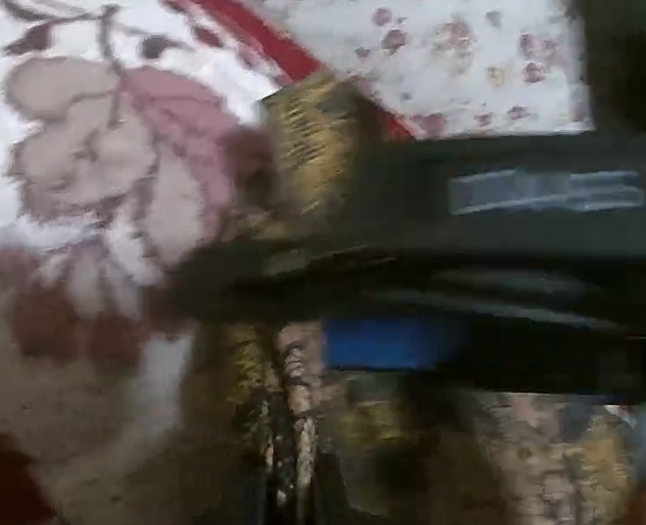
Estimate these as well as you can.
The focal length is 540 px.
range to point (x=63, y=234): 163 mm
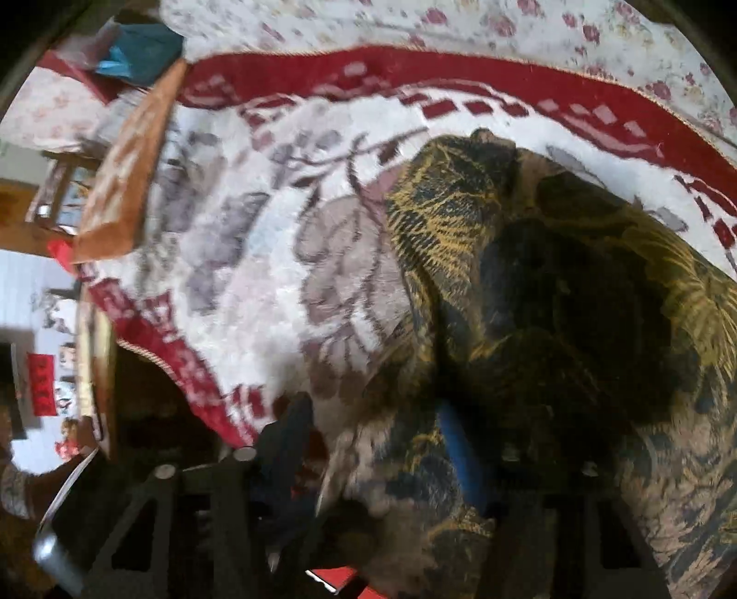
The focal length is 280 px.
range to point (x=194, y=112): 268 mm
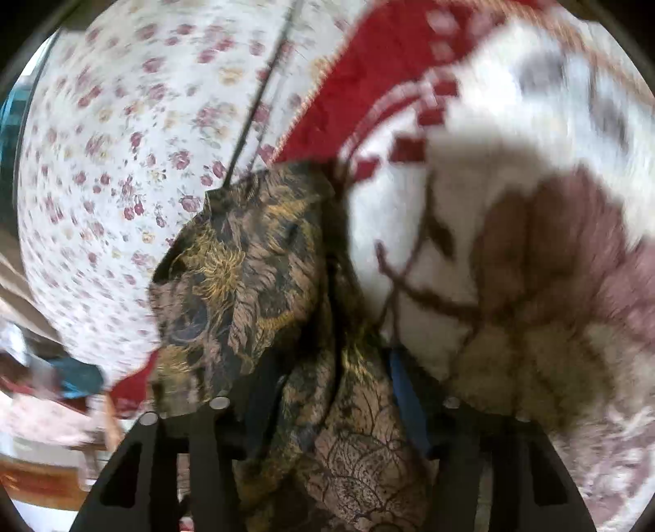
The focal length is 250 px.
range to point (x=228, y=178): 264 mm
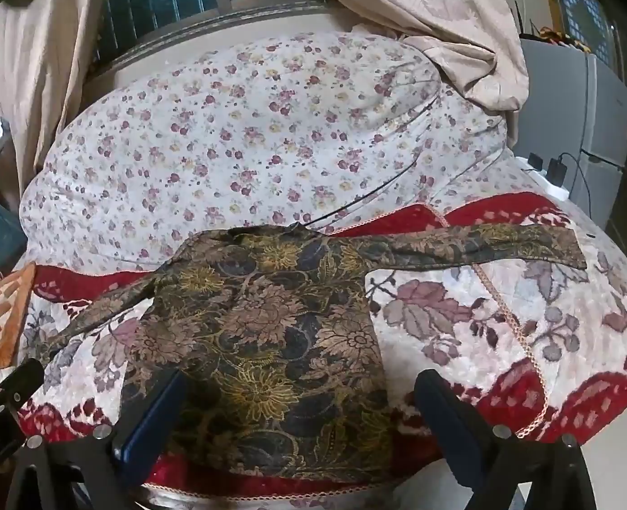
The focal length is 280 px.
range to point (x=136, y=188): 632 mm
